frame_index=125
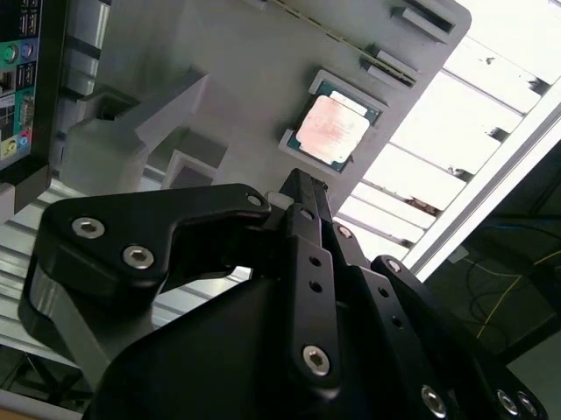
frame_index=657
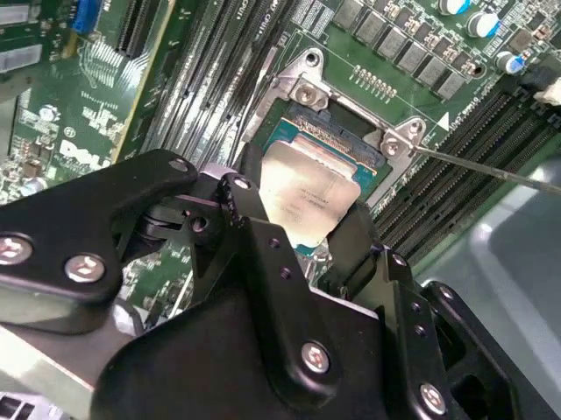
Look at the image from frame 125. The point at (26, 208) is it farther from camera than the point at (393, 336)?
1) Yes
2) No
1) Yes
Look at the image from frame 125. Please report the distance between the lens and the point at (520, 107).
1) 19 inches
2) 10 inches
2) 10 inches
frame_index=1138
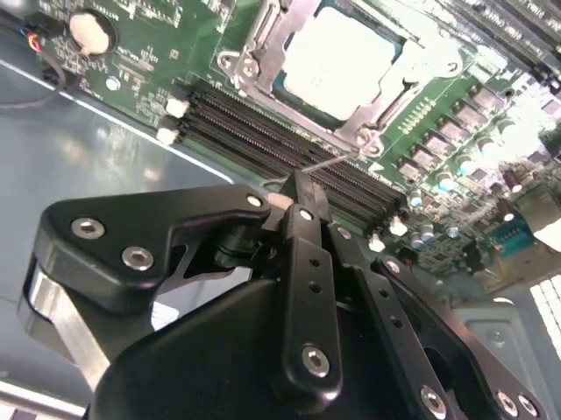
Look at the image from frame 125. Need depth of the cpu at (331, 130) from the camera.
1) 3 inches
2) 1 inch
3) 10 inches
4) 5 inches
3) 10 inches
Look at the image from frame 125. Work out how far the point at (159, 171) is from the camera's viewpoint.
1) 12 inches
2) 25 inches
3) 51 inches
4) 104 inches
1) 12 inches
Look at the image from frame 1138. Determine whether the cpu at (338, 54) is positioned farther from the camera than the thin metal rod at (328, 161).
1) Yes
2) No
2) No
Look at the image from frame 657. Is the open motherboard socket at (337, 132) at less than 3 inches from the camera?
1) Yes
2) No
2) No
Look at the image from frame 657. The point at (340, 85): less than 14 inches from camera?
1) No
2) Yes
2) Yes
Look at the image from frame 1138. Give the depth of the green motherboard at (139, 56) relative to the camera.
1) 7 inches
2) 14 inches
1) 7 inches
